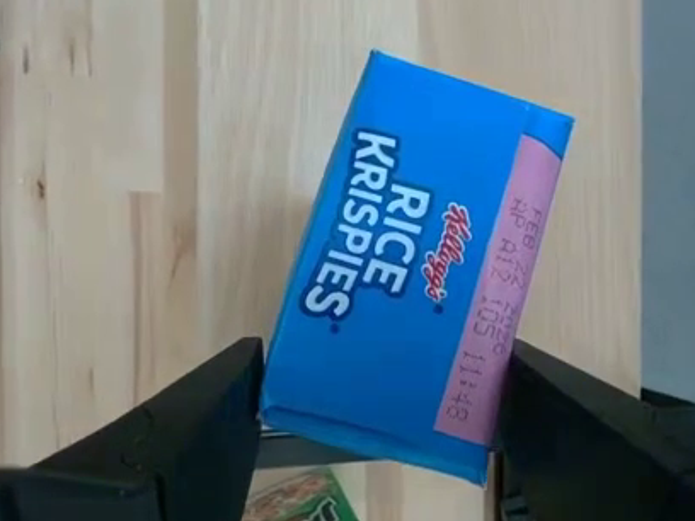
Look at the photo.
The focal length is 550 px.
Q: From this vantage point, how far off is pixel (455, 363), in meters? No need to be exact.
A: It's about 0.09 meters away.
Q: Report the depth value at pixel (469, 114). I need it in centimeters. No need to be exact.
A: Close to 10 centimeters.
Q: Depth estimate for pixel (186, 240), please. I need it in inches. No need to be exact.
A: That's 14 inches.
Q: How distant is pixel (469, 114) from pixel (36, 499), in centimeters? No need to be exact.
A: They're about 9 centimeters apart.
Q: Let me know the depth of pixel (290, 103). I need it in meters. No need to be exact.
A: I'd say 0.22 meters.
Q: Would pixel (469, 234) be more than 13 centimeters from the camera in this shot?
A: no
